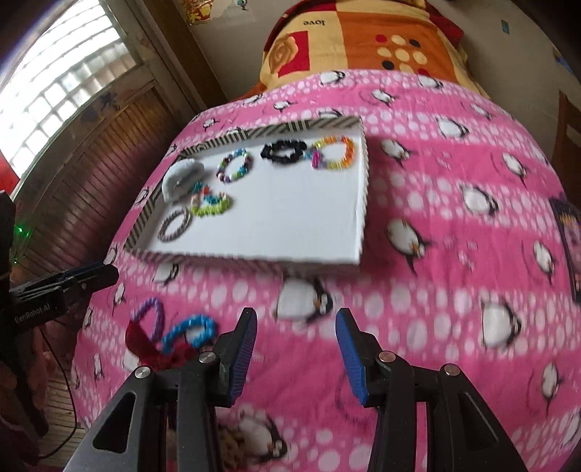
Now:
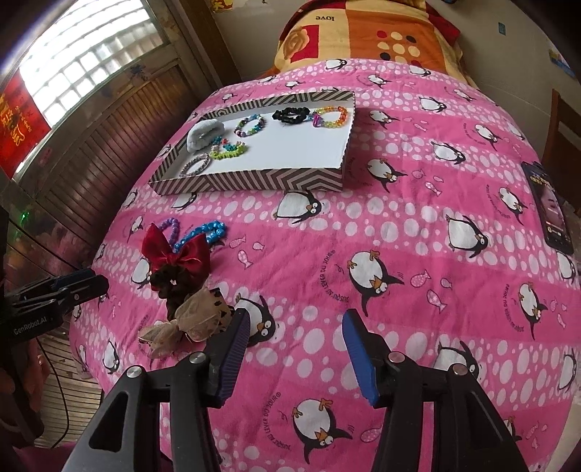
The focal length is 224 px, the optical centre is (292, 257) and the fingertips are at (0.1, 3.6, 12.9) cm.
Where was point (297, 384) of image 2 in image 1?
out of view
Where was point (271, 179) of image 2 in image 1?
[266, 265]
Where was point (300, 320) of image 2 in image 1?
[313, 443]
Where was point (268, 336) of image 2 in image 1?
[280, 456]
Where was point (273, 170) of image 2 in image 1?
[267, 260]
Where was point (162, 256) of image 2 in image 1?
[149, 355]
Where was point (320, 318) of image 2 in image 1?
[335, 441]
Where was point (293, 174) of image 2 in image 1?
[294, 265]
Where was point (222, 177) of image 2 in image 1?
[203, 258]
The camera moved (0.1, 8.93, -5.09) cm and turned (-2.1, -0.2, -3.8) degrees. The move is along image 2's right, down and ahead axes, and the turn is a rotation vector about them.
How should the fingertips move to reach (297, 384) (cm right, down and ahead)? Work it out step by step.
Match in image 1: out of view, so can't triangulate
Depth ≈ 16.2 cm
Right of the camera ≈ 0.3 cm
Down from the camera ≈ 10.4 cm
Offset = (right, down, depth) - fingertips = (0.3, 10.4, 16.2) - (0.1, 3.6, 12.9) = (0.2, 6.8, 3.3) cm
Between the fingers? no
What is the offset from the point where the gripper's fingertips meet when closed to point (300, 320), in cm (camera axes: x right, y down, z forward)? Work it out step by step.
Match in image 1: (313, 443)
Lens distortion: too large to triangulate
Depth ≈ 18.8 cm
Right of the camera ≈ 0.6 cm
Down from the camera ≈ 5.5 cm
Offset = (right, down, depth) - fingertips = (0.6, 5.5, 18.8) - (0.1, 3.6, 12.9) = (0.5, 1.9, 5.9) cm
Between the fingers? no
